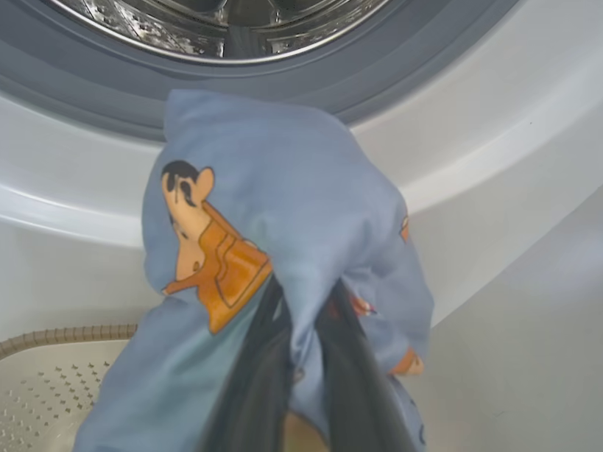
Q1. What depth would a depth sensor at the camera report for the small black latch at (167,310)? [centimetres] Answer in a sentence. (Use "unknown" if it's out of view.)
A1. unknown

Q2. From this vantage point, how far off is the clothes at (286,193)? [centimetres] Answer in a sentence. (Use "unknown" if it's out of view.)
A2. The clothes at (286,193) sit 9.5 centimetres from the camera.

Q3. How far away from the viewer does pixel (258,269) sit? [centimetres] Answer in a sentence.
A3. Relative to the camera, pixel (258,269) sits at a depth of 9.4 centimetres.

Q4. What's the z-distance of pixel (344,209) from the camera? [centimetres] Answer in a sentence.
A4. The distance between the camera and pixel (344,209) comes out to 9.6 centimetres.

